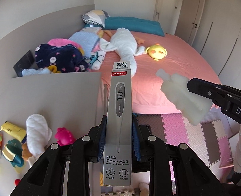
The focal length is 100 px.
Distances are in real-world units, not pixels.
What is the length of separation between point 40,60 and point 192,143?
1526 millimetres

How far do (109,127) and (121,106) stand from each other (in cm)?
2.6

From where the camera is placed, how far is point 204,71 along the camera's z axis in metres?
0.950

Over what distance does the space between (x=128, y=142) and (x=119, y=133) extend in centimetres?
1.3

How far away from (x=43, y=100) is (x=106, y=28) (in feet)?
5.371

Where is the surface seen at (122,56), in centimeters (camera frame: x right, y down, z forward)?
(1.5, -34.4, 81.8)

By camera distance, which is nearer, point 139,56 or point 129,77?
point 129,77

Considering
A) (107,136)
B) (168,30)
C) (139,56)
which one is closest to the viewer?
(107,136)

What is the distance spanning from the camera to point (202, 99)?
0.393 feet

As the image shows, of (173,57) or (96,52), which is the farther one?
(173,57)

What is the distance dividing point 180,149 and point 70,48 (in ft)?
1.981

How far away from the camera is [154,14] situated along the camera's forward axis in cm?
206.4

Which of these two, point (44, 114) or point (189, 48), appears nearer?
point (44, 114)

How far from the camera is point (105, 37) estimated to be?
1231 millimetres

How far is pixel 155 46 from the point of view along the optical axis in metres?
0.932

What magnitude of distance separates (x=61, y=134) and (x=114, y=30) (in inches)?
67.28

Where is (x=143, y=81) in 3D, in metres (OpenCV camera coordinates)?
(0.177, -0.122, 0.781)

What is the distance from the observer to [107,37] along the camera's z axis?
4.044 feet

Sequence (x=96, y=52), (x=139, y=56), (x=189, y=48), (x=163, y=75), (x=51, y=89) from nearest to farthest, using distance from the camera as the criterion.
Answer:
1. (x=163, y=75)
2. (x=51, y=89)
3. (x=96, y=52)
4. (x=139, y=56)
5. (x=189, y=48)

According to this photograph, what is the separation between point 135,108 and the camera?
97.2 centimetres

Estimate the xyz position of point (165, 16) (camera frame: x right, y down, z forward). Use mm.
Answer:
(1735, -3066, 2821)

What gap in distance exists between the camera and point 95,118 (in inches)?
9.56

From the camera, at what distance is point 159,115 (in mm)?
1110
